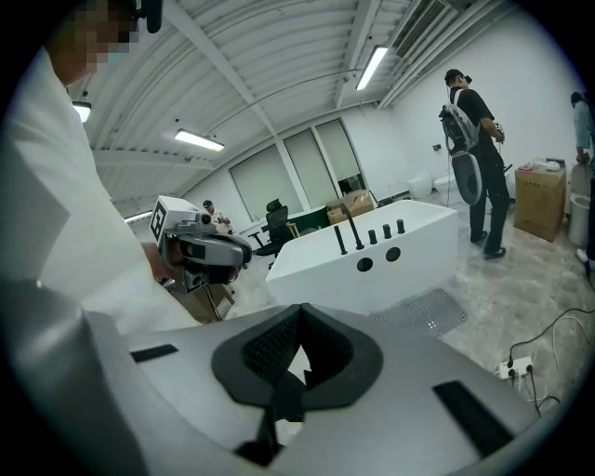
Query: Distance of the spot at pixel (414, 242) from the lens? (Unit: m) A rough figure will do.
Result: About 0.76 m.
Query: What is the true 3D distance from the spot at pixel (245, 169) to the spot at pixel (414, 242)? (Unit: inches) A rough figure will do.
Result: About 161 in.
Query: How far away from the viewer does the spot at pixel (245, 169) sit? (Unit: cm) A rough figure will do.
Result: About 358 cm.
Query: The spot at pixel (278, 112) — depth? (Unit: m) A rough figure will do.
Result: About 2.48 m.
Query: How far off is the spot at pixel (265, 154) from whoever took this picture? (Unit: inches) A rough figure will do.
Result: About 135 in.
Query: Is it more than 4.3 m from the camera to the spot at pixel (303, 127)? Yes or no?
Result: No.
